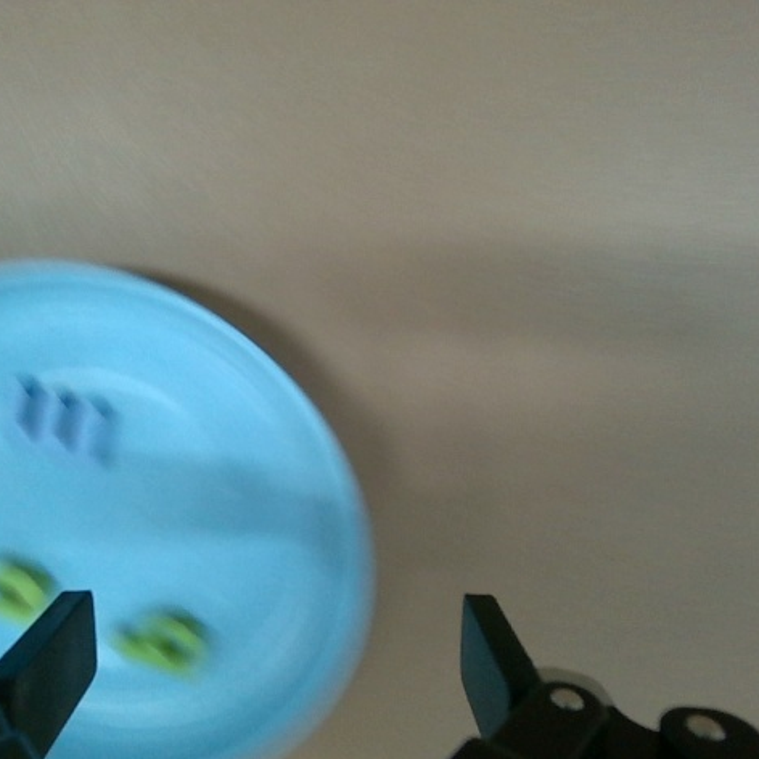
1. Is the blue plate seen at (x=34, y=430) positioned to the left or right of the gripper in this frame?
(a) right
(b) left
(b) left
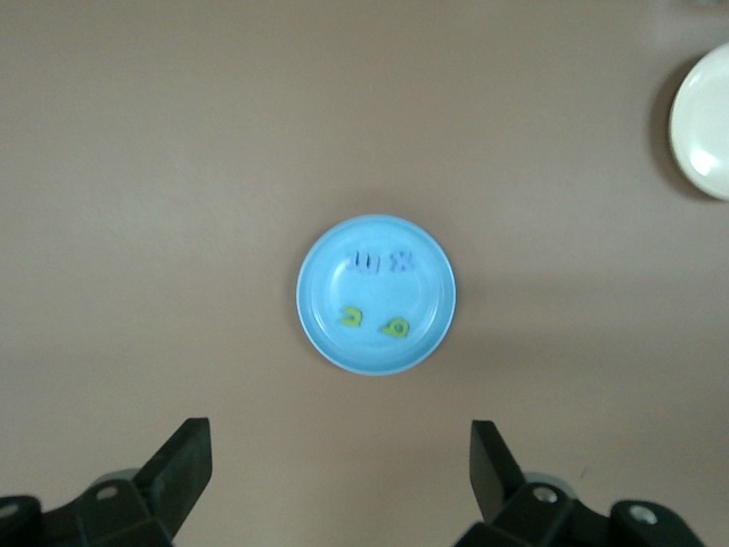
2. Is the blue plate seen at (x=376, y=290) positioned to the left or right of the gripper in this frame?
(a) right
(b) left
(a) right
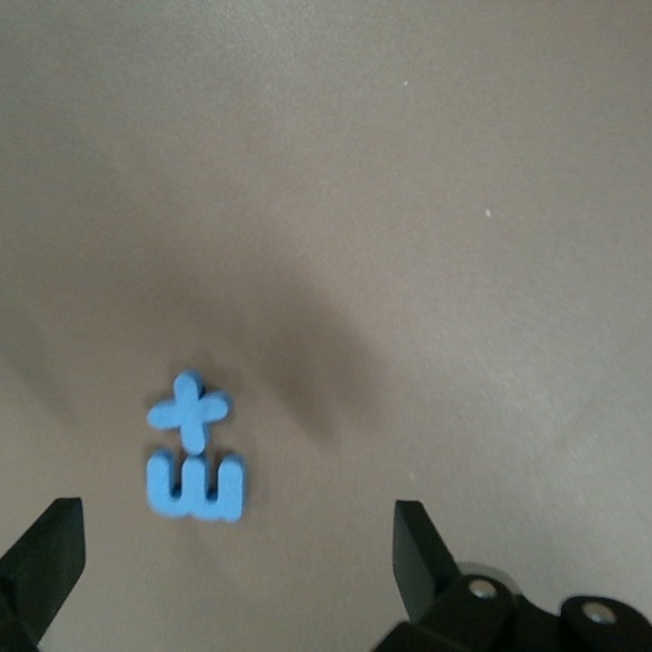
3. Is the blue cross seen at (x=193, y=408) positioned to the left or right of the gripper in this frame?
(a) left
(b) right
(a) left
